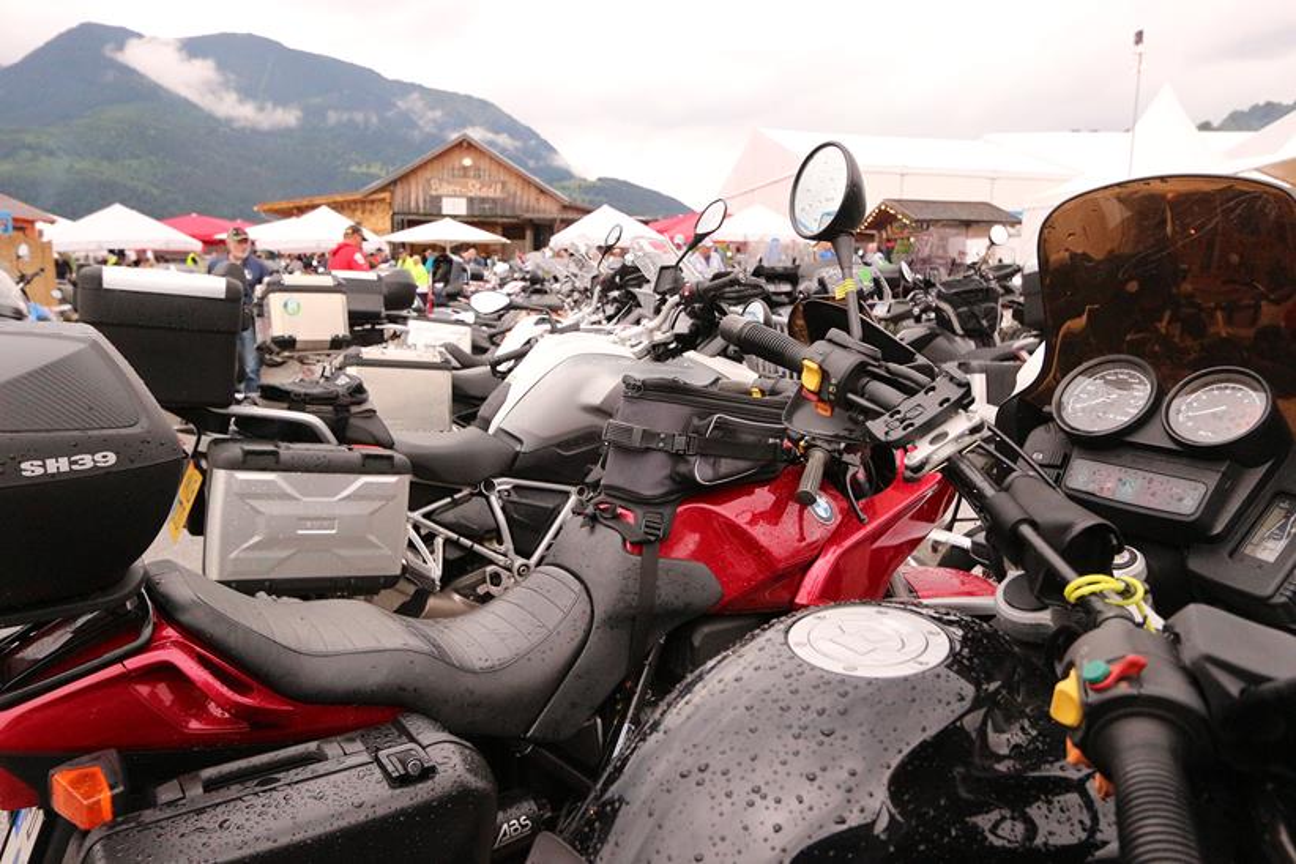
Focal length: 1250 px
### What's the camera depth reading for the handlebar grip at (763, 342)?
A) 301 cm
B) 71 cm
C) 35 cm
D) 147 cm
D

### From the camera, how far is the black tank bag at (678, 461)?
A) 231 cm
B) 339 cm
C) 158 cm
D) 108 cm
C

### Give the depth of the speedometer dial at (1104, 396) relative to the camera.
A) 90 cm
B) 127 cm
B

